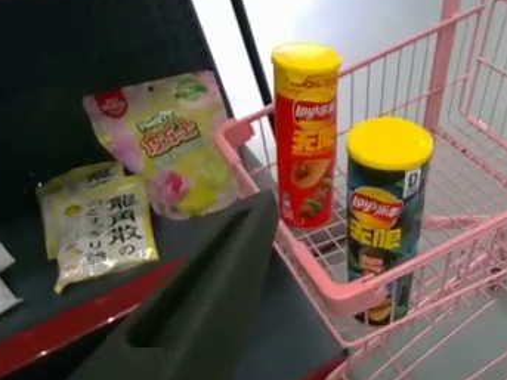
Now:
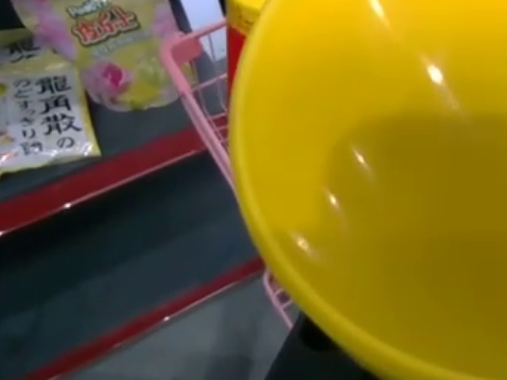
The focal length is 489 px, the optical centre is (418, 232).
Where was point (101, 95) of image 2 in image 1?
[163, 205]
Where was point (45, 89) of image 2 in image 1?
[114, 206]
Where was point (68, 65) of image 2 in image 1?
[136, 183]
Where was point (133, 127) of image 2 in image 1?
[191, 233]
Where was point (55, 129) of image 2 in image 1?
[119, 238]
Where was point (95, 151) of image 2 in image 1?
[154, 256]
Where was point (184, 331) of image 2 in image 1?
out of view
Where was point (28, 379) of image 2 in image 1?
out of view
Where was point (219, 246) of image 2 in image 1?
[274, 364]
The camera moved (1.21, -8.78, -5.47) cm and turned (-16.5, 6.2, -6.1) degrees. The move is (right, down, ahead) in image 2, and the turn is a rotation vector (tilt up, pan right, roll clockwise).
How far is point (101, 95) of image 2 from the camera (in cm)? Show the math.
Same point in image 1: (163, 205)
Lens distortion: small
Without the rotation = (163, 205) rotated by (16.5, -6.2, 6.1) degrees = (82, 15)
Disparity in y = 15 - 95 = -80 px
Pixels from centre = 15 - 232 = -217 px
Depth = (focal length * move down - pixels from centre * move ahead) / disparity = (489 * (-8.78) - (-217) * (-5.47)) / (-80) = (-4293.42 - 1186.99) / (-80) = -5480.41 / (-80) = 68.5 cm
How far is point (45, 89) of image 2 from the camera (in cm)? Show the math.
Same point in image 1: (114, 206)
Lens distortion: small
Without the rotation = (114, 206) rotated by (16.5, -6.2, 6.1) degrees = (22, 8)
Disparity in y = 8 - 89 = -81 px
Pixels from centre = 8 - 232 = -224 px
Depth = (focal length * move down - pixels from centre * move ahead) / disparity = (489 * (-8.78) - (-224) * (-5.47)) / (-81) = (-4293.42 - 1225.28) / (-81) = -5518.7 / (-81) = 68.1 cm
